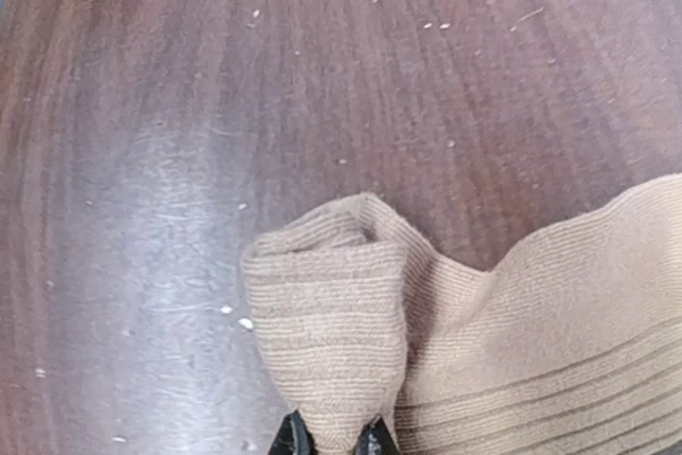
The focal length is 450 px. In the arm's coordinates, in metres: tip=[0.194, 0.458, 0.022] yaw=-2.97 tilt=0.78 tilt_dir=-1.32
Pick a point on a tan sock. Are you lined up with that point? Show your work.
Tan sock: at (528, 376)
Going straight down, the gripper lands at: (334, 432)
Offset right in the image: about 0.049 m
Offset up in the image: about 0.010 m
Image right, in the arm's axes = (cos(yaw), sin(yaw)) = (cos(-2.97), sin(-2.97)) = (-0.985, -0.171)
Image up, in the arm's axes = (-sin(yaw), cos(yaw)) = (0.171, -0.985)
Move = offset right * image right + offset up * image up = 0.049 * (-0.985, -0.171) + 0.010 * (0.171, -0.985) = (-0.047, -0.018) m
Target = tip + move = (0.194, 0.458) + (-0.047, -0.018) = (0.147, 0.440) m
Distance to move = sqrt((-0.047)^2 + (-0.018)^2) = 0.050 m
Lined up (within 0.02 m)? 0.050 >= 0.02, so no
